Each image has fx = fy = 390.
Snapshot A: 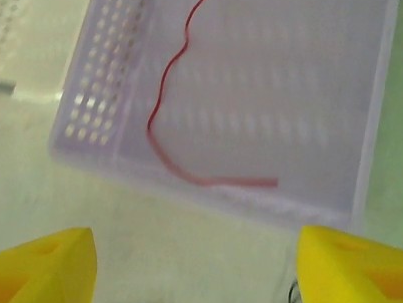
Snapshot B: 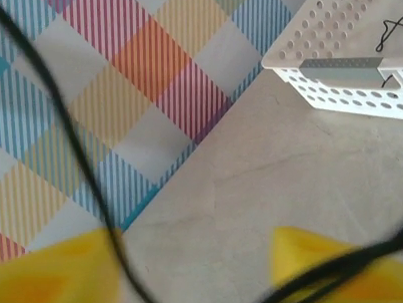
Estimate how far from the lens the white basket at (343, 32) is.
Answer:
0.438 metres.
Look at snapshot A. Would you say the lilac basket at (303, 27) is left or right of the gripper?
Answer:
Right.
